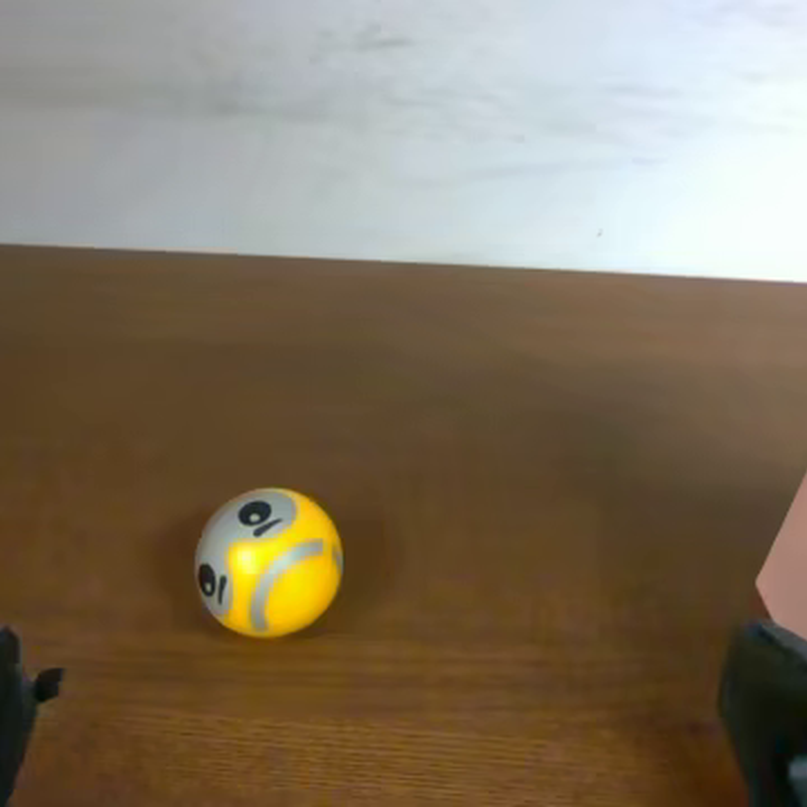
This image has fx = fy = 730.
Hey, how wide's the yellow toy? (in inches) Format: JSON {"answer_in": 2.2}
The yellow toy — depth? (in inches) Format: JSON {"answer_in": 10.8}
